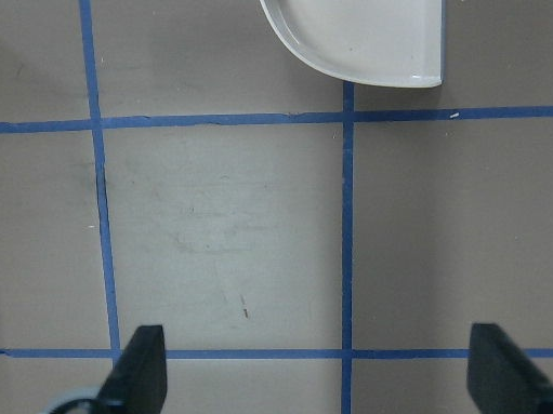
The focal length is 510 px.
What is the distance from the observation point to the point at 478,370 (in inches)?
5.34

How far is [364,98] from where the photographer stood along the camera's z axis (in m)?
0.46

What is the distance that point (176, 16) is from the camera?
45.7cm

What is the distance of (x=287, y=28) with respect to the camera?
17.71 inches

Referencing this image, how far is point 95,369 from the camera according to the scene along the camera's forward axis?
0.53m

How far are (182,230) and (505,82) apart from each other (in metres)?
0.33

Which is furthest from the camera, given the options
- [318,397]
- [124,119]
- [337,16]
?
[318,397]

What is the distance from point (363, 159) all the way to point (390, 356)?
0.662 ft

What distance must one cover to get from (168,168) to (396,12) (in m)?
0.25

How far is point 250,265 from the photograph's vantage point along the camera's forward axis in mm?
499

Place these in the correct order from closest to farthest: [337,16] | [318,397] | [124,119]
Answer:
[337,16], [124,119], [318,397]

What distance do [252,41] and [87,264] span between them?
0.890 feet

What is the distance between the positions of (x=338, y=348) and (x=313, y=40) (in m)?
0.30

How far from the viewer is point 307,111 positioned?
0.47m

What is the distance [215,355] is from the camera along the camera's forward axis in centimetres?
52.0

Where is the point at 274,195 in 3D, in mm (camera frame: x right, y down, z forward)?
(-2, -11, 484)

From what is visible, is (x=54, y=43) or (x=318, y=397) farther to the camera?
(x=318, y=397)

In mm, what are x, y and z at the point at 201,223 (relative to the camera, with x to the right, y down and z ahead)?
(-73, 16, 493)

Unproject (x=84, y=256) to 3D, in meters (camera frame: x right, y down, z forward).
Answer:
(-0.191, 0.050, 0.507)

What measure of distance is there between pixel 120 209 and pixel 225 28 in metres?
0.20

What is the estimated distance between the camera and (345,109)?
46.5 centimetres

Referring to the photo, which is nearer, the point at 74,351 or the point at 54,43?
the point at 54,43
